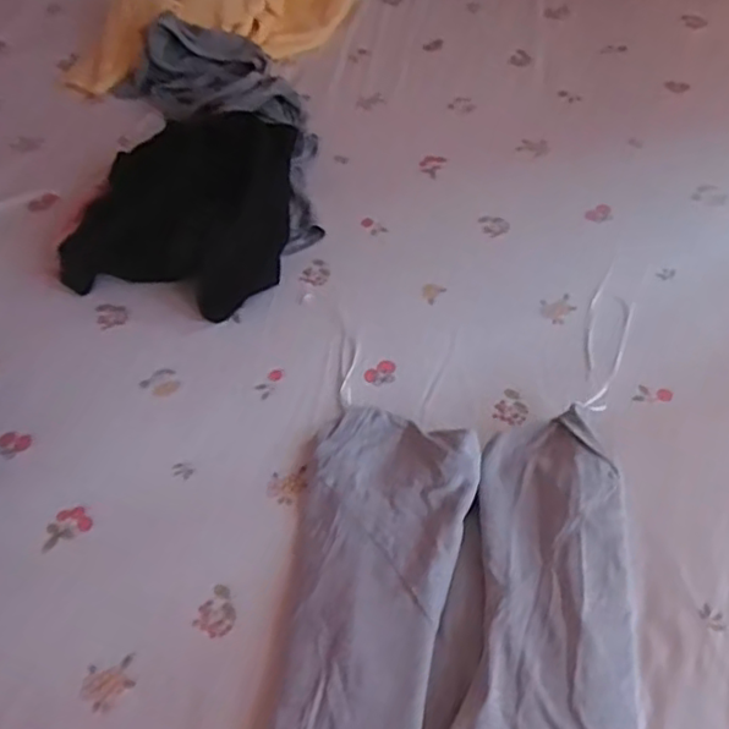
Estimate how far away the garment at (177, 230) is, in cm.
74.2
